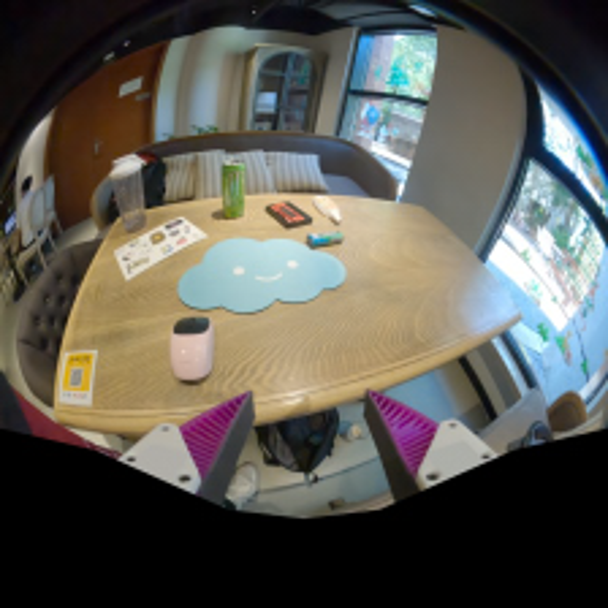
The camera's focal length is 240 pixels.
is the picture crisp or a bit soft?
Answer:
a bit soft and low-res
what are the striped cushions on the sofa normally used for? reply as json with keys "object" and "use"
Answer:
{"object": "striped cushions", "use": "making a seat more comfortable to sit on or lean against"}
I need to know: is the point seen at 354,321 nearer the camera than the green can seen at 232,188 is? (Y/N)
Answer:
Y
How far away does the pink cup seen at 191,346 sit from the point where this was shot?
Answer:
11.0 inches
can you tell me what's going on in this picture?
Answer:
a fisheye view of a wooden table with a smiling cloud-shaped mat, a green can, a clear cup and other small items on it, with two purple-padded gripper fingers in front and a sofa and windows behind.
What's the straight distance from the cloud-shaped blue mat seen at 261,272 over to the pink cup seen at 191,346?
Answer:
7.7 inches
